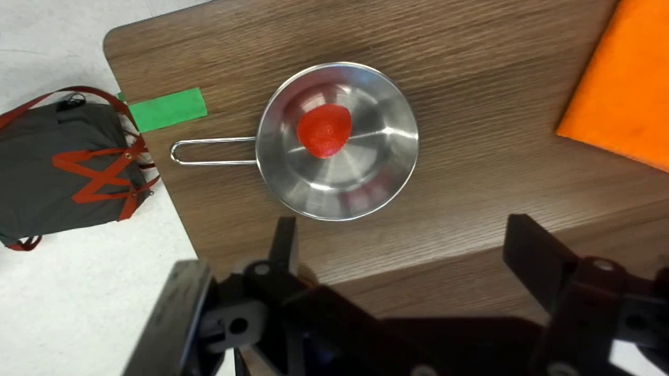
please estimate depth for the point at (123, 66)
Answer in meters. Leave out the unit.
0.31
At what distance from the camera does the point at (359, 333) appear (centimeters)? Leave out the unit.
8
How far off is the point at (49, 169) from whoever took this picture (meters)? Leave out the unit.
0.86
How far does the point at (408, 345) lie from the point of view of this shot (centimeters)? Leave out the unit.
8
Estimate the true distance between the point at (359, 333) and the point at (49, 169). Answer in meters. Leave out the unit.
1.01
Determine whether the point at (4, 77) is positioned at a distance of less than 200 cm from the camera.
yes
